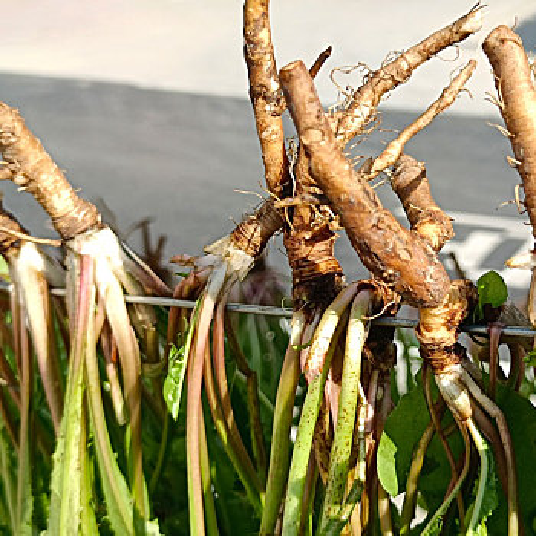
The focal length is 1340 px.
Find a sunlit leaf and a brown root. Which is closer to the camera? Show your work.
Sunlit leaf: pixel (178, 369), depth ~ 46.0 cm
Brown root: pixel (360, 202), depth ~ 39.3 cm
Comparison: 39.3 < 46.0
Closer: brown root
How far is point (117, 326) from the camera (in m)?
0.493
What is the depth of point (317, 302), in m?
0.444
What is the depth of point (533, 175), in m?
0.397
